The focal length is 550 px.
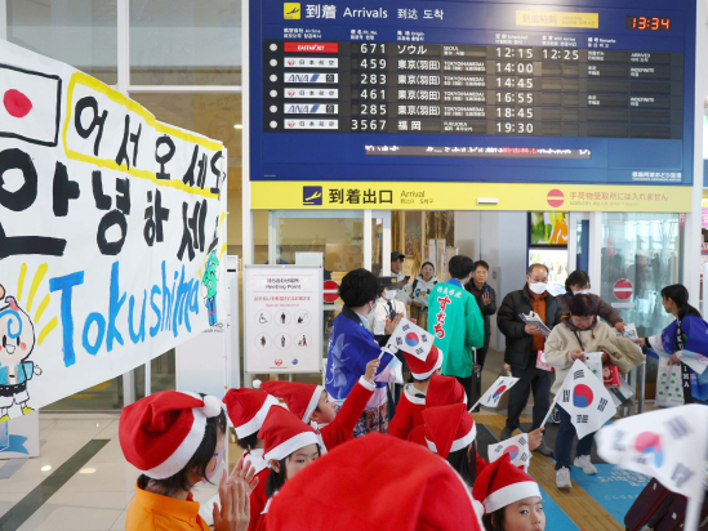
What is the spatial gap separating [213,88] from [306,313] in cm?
239

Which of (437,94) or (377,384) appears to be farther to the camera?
(437,94)

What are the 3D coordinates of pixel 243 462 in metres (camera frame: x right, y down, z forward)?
(-0.34, 0.60, 1.67)

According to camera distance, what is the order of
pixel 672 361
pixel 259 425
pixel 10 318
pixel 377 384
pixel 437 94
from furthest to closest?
pixel 437 94
pixel 672 361
pixel 377 384
pixel 259 425
pixel 10 318

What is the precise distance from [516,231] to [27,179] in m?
7.43

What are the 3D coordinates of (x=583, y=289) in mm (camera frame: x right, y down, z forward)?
(1979, 206, 4786)

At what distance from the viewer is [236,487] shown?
1.47 meters

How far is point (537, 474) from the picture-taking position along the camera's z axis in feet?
13.4

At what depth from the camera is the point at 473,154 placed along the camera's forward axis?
5.10 metres

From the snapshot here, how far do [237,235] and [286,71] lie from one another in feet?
5.21

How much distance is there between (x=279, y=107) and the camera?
4.97 meters

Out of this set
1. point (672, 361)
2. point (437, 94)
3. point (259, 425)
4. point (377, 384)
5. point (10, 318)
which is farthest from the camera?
point (437, 94)

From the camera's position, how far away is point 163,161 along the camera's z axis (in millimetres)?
2359

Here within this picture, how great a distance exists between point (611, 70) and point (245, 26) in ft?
11.1

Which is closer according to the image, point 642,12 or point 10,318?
point 10,318

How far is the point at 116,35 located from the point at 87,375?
15.2 ft

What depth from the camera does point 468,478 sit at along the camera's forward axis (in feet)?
7.11

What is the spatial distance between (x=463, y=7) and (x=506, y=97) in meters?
0.90

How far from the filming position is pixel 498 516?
1805 mm

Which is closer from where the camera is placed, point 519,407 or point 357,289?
point 357,289

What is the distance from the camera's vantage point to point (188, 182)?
8.58ft

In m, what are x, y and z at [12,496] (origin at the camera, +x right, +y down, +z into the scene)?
(-2.36, 1.60, 3.80)

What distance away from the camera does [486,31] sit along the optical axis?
16.6 ft
